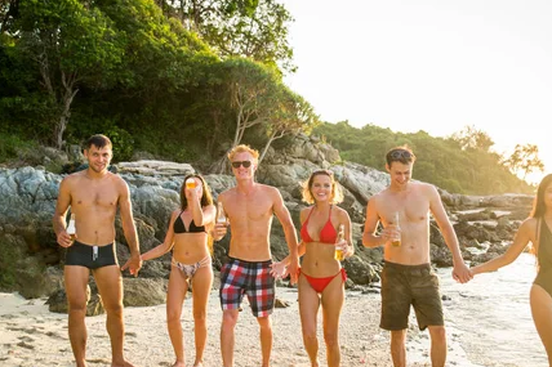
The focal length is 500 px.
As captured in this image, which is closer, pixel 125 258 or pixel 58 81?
pixel 125 258

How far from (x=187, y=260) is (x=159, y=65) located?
2214 cm

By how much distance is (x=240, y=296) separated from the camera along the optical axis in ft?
15.8

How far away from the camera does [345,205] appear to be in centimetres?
2575

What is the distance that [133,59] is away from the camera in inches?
1002

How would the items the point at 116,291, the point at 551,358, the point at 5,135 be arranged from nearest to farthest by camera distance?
the point at 551,358
the point at 116,291
the point at 5,135

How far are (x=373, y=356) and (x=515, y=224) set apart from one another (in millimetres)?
29893

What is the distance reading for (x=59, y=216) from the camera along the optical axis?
5108 mm

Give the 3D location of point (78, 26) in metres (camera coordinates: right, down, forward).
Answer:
(-8.31, -6.63, 22.08)

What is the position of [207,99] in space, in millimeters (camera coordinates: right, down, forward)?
(-3757, -4600, 28105)

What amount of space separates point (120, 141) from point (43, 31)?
572 centimetres

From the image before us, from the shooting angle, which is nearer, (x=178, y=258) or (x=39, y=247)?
(x=178, y=258)

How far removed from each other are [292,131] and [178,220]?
2383cm

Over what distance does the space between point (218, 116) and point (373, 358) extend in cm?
2341

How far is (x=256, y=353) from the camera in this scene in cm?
641

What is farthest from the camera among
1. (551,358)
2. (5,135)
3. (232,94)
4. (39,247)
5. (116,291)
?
(232,94)

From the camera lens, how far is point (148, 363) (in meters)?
5.63

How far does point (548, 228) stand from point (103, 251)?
4.16 meters

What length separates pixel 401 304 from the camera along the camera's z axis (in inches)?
175

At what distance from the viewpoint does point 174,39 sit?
26.8m

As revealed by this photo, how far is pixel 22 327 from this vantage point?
22.9 feet

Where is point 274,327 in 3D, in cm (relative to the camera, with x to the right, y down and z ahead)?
(-3, 234, 806)
